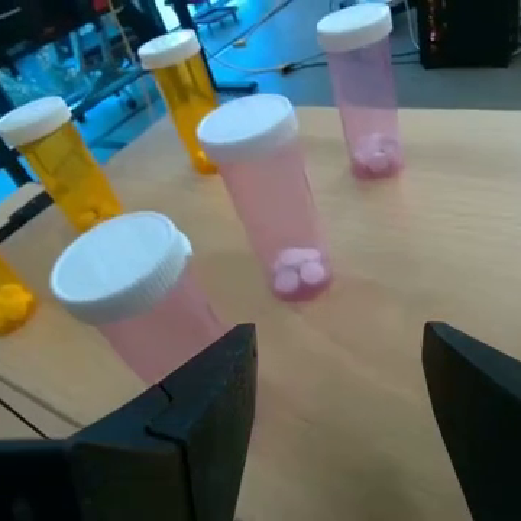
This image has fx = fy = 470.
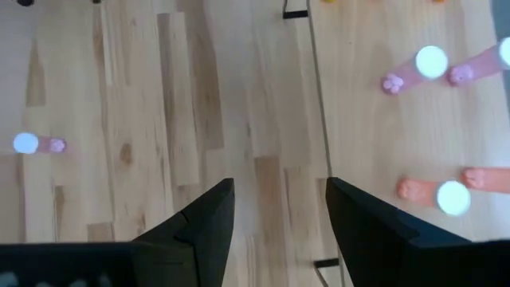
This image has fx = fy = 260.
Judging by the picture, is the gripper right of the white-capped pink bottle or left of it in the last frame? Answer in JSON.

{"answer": "right"}

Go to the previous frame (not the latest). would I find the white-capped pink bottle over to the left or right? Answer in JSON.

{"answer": "right"}

